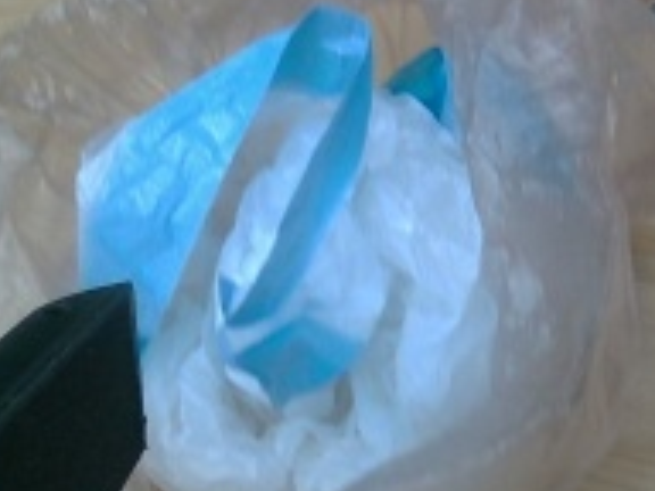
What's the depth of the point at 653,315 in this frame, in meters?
0.231 m
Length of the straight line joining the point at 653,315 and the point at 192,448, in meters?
0.148 m
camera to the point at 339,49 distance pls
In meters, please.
0.186 m
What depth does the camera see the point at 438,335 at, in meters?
0.165 m
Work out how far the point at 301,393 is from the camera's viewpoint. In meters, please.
0.180 m
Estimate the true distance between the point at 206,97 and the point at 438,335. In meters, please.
0.081 m
